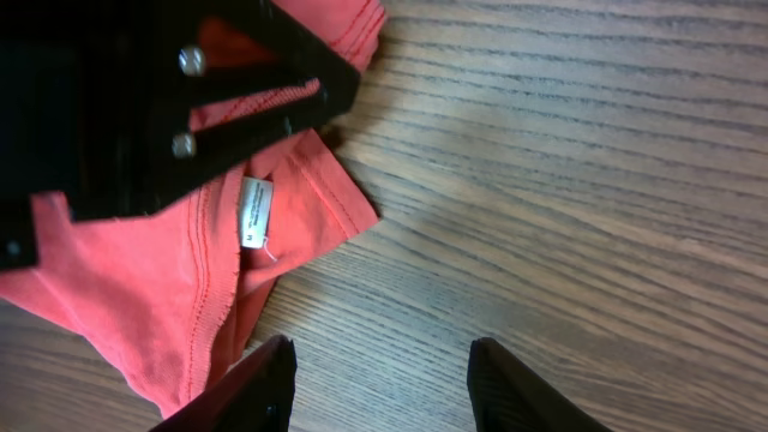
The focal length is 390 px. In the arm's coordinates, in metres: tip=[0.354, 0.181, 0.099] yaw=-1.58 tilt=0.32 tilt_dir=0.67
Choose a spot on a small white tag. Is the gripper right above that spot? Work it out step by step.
Small white tag: pixel (257, 187)
Spot straight below the gripper: (424, 245)
Error right in the picture: about -0.076 m
Error up in the picture: about 0.030 m
Picture right, in the arm's axes = (cos(yaw), sin(yaw)) = (cos(-1.58), sin(-1.58)) = (-0.009, -1.000)
Picture up, in the arm's axes = (-sin(yaw), cos(yaw)) = (1.000, -0.009)
Move = error right * picture right + error up * picture up = -0.076 * (-0.009, -1.000) + 0.030 * (1.000, -0.009) = (0.031, 0.076) m
Target = tip + move = (0.354, 0.181) + (0.031, 0.076) = (0.385, 0.257) m
Length of the move = sqrt(0.031^2 + 0.076^2) = 0.082 m
Lined up (within 0.02 m)? 0.082 >= 0.02, so no
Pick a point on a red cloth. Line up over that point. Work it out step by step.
Red cloth: pixel (139, 282)
Spot straight below the gripper: (424, 245)
Error right in the picture: about -0.144 m
Error up in the picture: about -0.020 m
Picture right, in the arm's axes = (cos(yaw), sin(yaw)) = (cos(-1.58), sin(-1.58)) = (-0.009, -1.000)
Picture up, in the arm's axes = (-sin(yaw), cos(yaw)) = (1.000, -0.009)
Move = error right * picture right + error up * picture up = -0.144 * (-0.009, -1.000) + (-0.020) * (1.000, -0.009) = (-0.019, 0.144) m
Target = tip + move = (0.354, 0.181) + (-0.019, 0.144) = (0.335, 0.325) m
Length of the move = sqrt((-0.019)^2 + 0.144^2) = 0.145 m
Lined up to begin with (within 0.02 m)? 0.145 >= 0.02, so no
